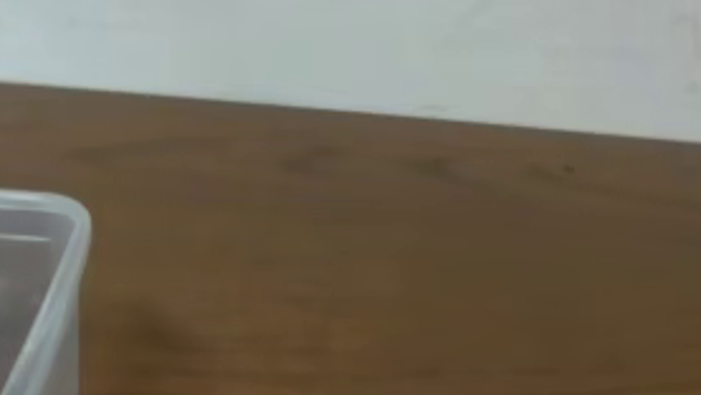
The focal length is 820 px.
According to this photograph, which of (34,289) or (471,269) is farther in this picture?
(471,269)

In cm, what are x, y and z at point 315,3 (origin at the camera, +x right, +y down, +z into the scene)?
(-2.5, -13.4, 58.3)

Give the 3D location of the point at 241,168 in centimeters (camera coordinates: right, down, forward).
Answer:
(-6.9, -1.8, 52.8)

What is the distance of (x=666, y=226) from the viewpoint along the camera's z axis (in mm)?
519

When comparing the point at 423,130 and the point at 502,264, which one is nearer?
the point at 502,264

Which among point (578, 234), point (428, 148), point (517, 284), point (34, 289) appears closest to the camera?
point (34, 289)

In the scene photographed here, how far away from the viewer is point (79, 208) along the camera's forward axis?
277mm

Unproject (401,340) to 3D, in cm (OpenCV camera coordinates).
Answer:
(2.4, 6.9, 39.3)

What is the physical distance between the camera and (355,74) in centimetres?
61.0

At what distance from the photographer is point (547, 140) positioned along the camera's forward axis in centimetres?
61.4

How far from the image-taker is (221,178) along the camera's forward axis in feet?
1.69

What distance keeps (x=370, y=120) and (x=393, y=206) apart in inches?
4.92

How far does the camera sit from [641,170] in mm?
587

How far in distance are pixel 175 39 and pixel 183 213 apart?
17.3cm

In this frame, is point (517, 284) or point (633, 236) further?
point (633, 236)

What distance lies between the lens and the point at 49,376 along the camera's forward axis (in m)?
0.22

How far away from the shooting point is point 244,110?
0.61m

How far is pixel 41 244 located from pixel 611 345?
0.27 metres

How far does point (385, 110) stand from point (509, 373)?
0.29 metres

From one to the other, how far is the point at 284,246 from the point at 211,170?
96 mm

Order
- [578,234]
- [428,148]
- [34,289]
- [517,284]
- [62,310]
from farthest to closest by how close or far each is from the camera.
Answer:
1. [428,148]
2. [578,234]
3. [517,284]
4. [34,289]
5. [62,310]

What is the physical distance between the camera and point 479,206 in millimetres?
517

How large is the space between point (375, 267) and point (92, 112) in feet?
0.83
